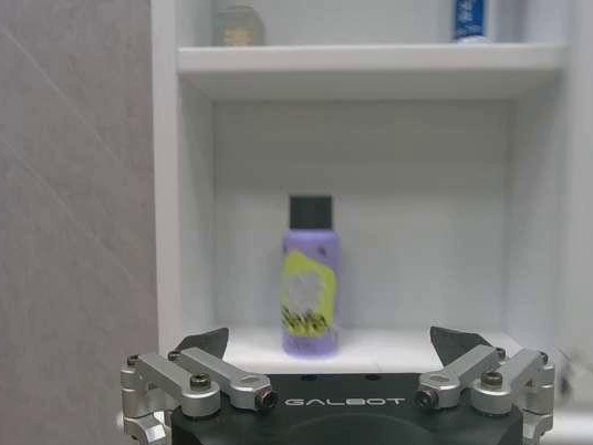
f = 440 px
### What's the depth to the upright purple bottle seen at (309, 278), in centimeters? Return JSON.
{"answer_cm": 32.1}

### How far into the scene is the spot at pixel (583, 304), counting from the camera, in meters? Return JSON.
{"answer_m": 0.272}

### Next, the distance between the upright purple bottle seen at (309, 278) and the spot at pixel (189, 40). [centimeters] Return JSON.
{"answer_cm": 20.0}

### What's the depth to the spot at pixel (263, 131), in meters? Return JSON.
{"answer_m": 0.400}

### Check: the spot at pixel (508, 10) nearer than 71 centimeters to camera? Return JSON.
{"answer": true}

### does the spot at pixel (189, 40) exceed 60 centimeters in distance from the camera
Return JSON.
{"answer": false}

